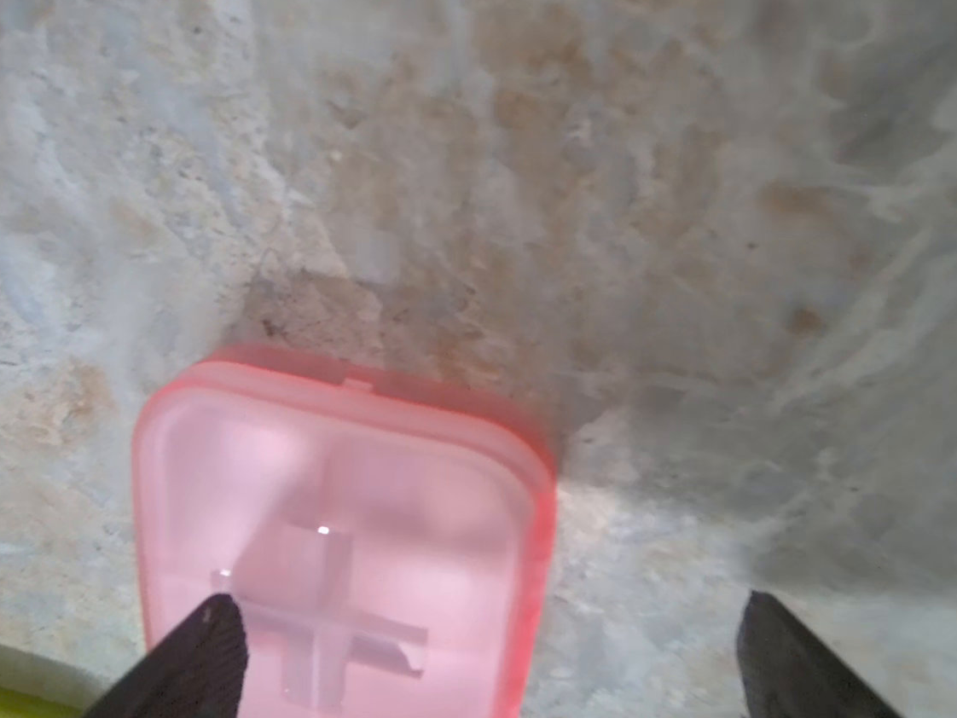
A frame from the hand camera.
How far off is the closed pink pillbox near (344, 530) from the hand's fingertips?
2.8 centimetres

